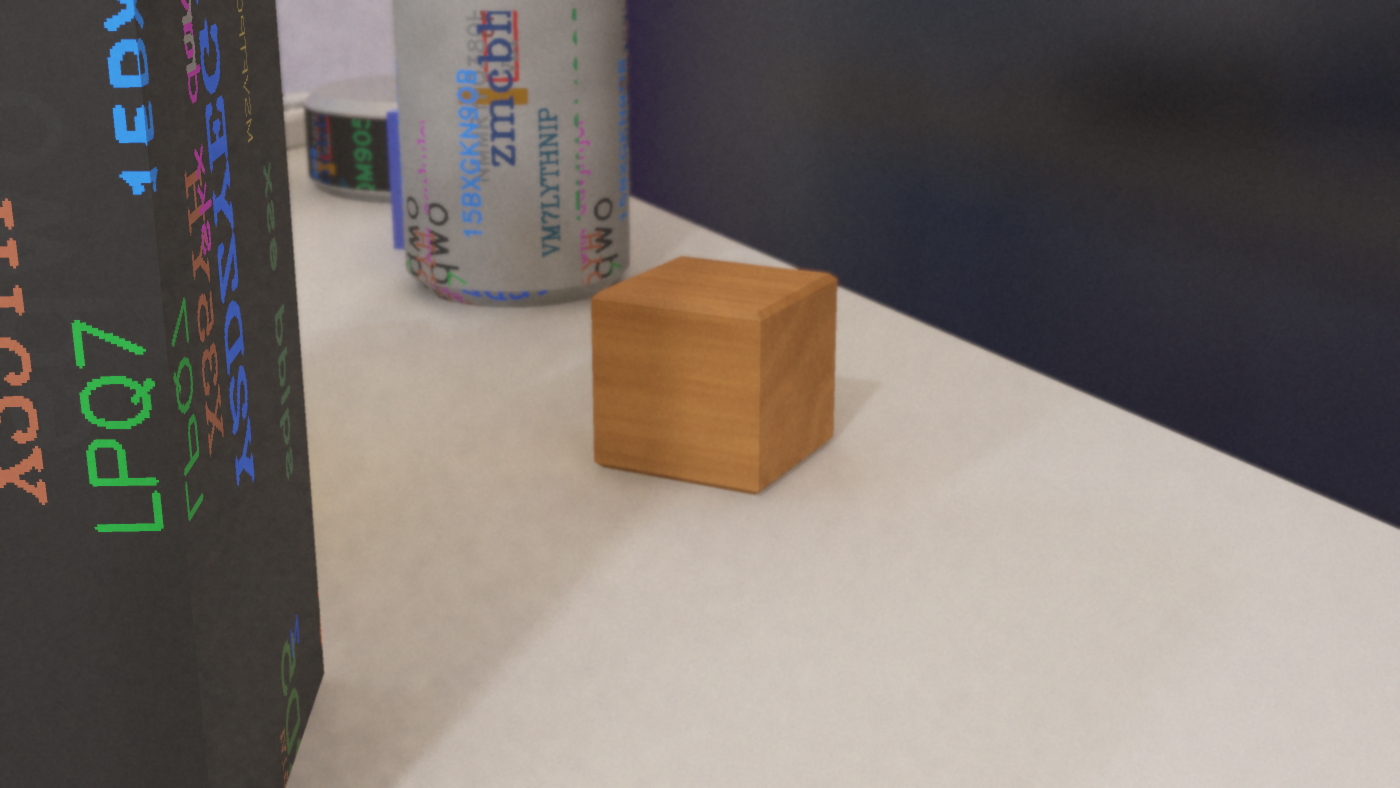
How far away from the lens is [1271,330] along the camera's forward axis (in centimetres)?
51.1

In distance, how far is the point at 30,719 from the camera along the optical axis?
0.611 feet

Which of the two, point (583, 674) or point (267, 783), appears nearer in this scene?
point (267, 783)

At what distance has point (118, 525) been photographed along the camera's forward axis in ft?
0.59

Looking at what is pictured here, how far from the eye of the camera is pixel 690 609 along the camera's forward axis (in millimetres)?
289

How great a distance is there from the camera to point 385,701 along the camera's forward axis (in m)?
0.26

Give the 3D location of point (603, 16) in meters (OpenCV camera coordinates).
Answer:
(-0.025, -0.099, 0.456)

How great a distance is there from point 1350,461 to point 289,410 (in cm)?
34.6

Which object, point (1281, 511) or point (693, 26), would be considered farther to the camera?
point (693, 26)

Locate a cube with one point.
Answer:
(713, 371)

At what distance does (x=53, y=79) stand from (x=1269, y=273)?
41.1 cm

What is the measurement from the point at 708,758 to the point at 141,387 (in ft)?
0.33

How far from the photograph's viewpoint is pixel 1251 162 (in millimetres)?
509

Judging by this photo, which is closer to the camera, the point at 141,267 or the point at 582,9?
the point at 141,267

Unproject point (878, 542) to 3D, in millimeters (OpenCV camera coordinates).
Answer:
(32, 27, 316)

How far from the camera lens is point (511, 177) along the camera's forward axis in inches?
17.94

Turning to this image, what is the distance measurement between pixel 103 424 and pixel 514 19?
0.28m

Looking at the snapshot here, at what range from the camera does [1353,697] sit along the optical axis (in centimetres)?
25.9
